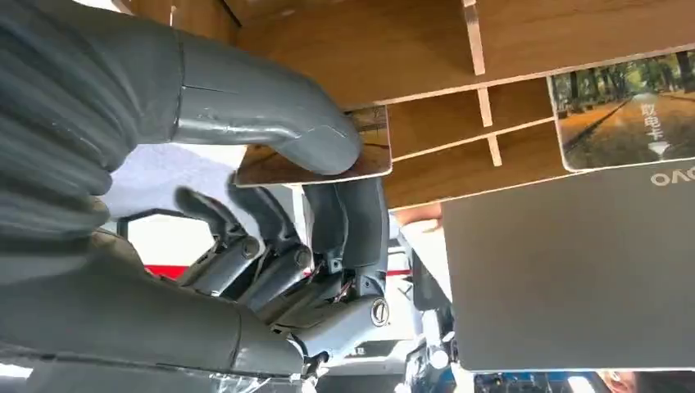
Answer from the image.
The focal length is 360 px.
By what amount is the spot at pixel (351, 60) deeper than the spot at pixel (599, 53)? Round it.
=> 3 centimetres.
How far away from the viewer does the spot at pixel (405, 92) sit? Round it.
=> 13 centimetres.
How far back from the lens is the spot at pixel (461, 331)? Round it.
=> 27 centimetres.
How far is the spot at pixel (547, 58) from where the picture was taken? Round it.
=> 12 centimetres.
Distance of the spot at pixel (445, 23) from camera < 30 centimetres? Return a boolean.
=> True
